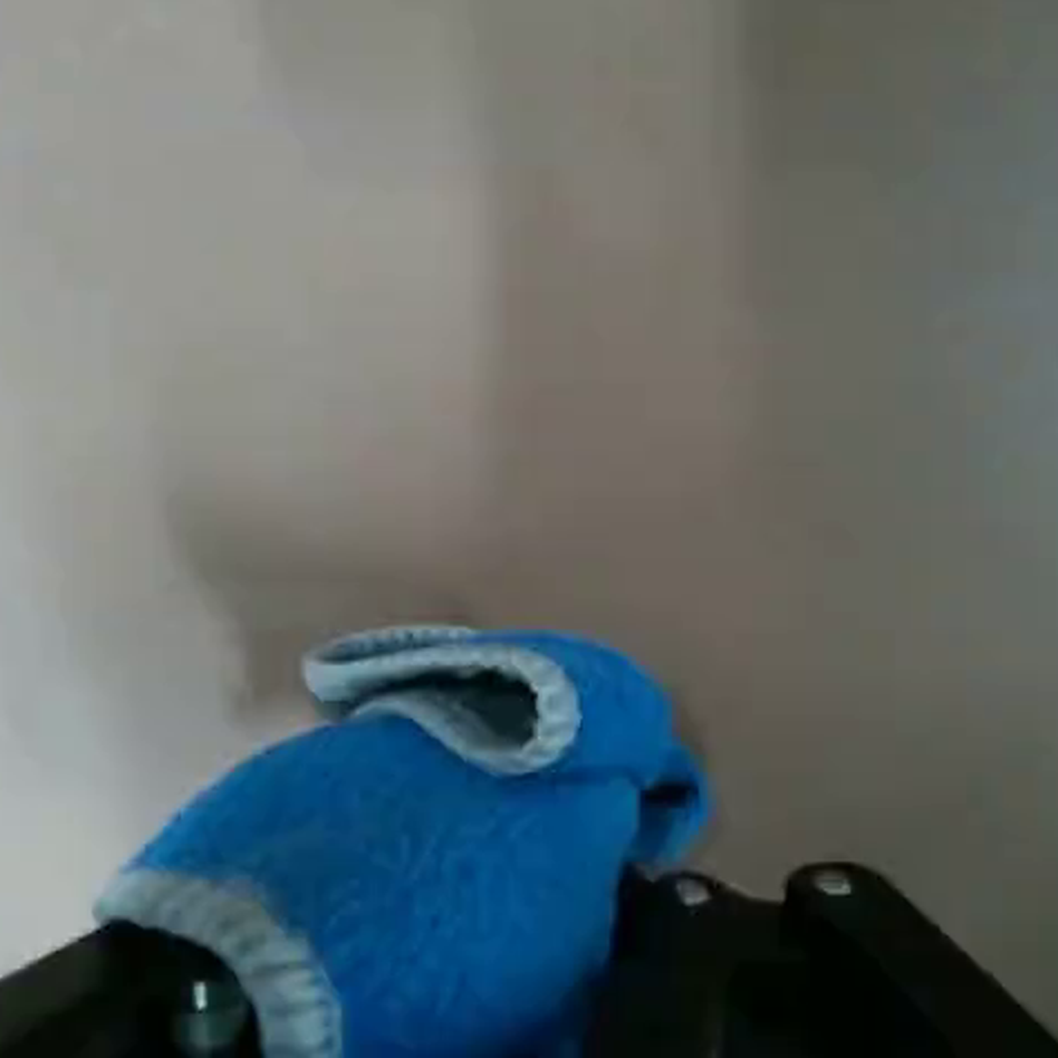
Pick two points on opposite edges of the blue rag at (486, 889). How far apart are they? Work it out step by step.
Real size ≈ 4.7 cm
Edge pixels: (300, 735), (594, 978)
Size in pixels = √((594 − 300)² + (978 − 735)²) = 381 px
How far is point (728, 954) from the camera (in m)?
0.11
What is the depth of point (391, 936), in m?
0.09
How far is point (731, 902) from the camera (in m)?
0.12
